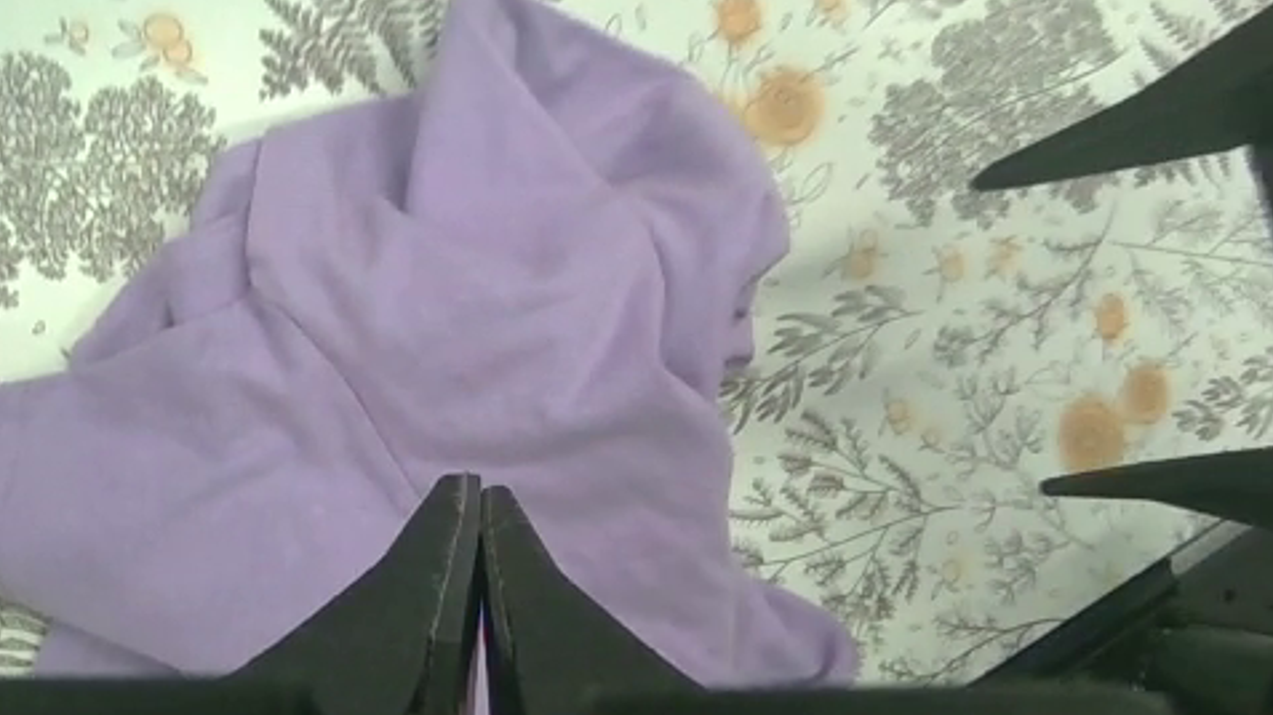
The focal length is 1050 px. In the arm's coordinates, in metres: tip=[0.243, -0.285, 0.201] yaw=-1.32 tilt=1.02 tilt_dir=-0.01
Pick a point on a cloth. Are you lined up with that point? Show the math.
Cloth: pixel (489, 276)
Going straight down, the gripper lands at: (277, 493)
Error right in the image ≈ 0.048 m
Error up in the image ≈ 0.056 m
Image right, in the arm's axes = (cos(yaw), sin(yaw)) = (cos(-1.32), sin(-1.32)) = (0.248, -0.969)
Image up, in the arm's axes = (-sin(yaw), cos(yaw)) = (0.969, 0.248)
Move = error right * image right + error up * image up = 0.048 * (0.248, -0.969) + 0.056 * (0.969, 0.248) = (0.066, -0.033) m
Goal = tip + move = (0.243, -0.285) + (0.066, -0.033) = (0.309, -0.318) m
Distance to move = sqrt(0.066^2 + (-0.033)^2) = 0.074 m
Lined up (within 0.02 m)? 0.074 >= 0.02, so no
